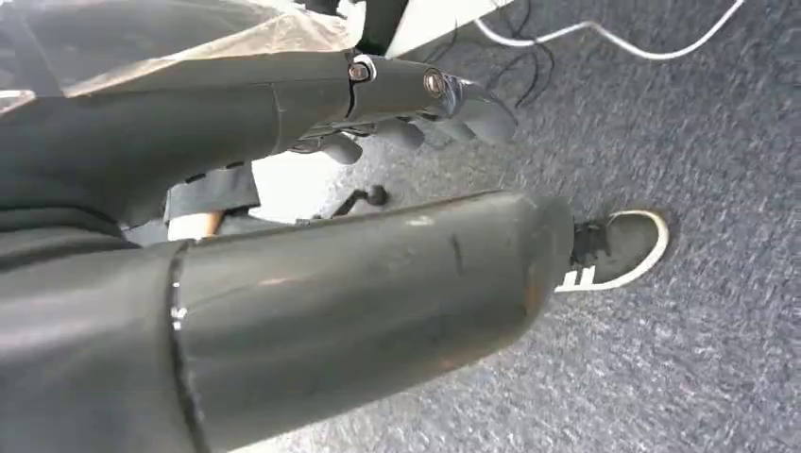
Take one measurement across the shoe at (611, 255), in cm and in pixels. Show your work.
Real span ≈ 9.6 cm
Edges: (610, 217), (613, 288)
Apparent span = √((613 − 610)² + (288 − 217)²) = 71 px
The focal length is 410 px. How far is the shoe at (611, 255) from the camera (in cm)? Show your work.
Depth = focal length × real span / apparent span = 410 × 9.6 / 71 = 55.4 cm
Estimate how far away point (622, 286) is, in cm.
55.0
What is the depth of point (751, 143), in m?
0.484
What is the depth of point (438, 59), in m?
1.020
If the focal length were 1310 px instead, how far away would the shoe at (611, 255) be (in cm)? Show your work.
Depth = focal length × real span / apparent span = 1310 × 9.6 / 71 = 177.1 cm
